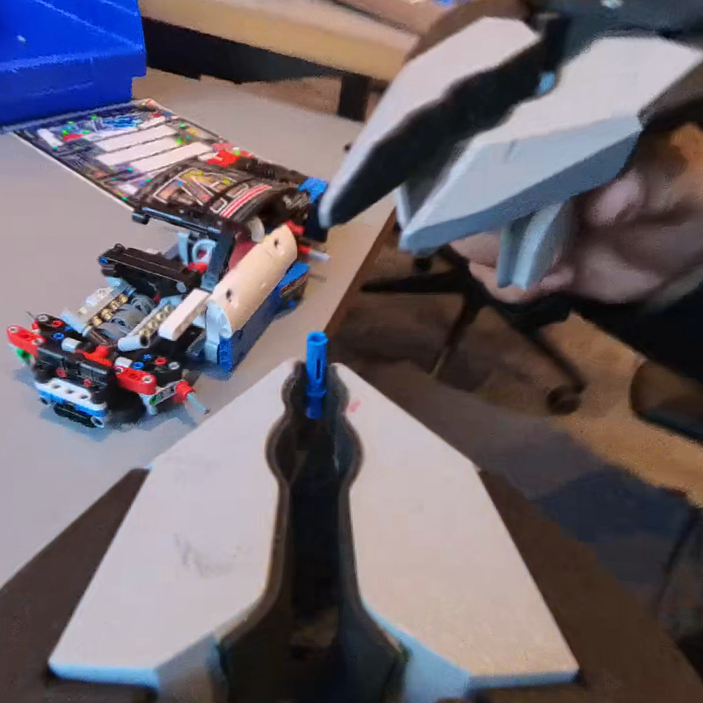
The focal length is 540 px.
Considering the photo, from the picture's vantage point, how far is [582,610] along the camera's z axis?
2.73 inches

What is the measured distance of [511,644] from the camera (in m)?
0.064

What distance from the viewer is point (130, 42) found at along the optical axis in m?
0.588

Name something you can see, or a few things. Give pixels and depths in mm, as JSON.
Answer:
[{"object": "half-built lego car", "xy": [161, 312], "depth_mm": 295}, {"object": "small blue pin", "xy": [315, 371], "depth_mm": 134}, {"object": "sticker sheet", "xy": [126, 144], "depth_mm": 530}]

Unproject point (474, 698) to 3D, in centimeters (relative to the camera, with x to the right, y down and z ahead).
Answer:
(1.4, 4.1, 5.9)

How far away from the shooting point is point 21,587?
0.067 m

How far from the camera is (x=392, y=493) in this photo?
8.9 cm

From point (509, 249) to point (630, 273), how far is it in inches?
4.30

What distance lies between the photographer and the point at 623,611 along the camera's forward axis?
0.228 ft

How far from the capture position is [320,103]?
84.6 cm

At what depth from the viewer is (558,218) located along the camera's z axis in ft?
0.547

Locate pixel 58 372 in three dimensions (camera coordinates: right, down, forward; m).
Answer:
(-0.148, 0.013, 0.264)
